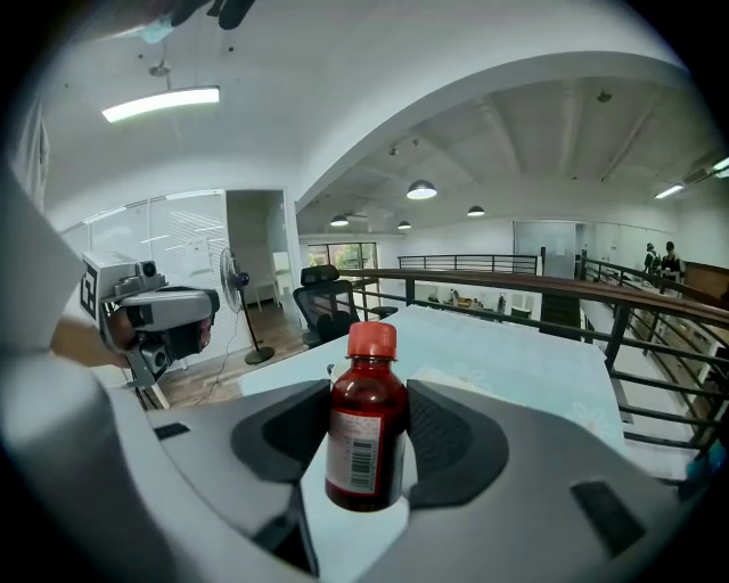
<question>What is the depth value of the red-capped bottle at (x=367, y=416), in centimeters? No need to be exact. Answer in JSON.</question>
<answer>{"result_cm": 8}</answer>
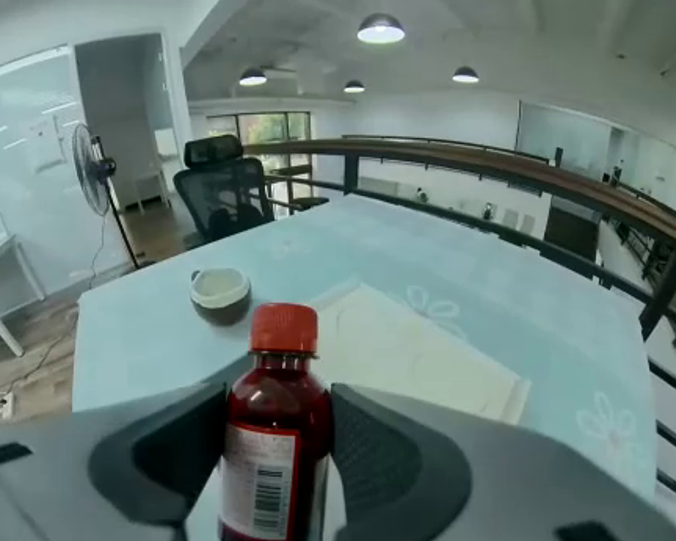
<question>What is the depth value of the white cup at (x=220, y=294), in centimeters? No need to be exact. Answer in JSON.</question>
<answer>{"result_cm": 35}</answer>
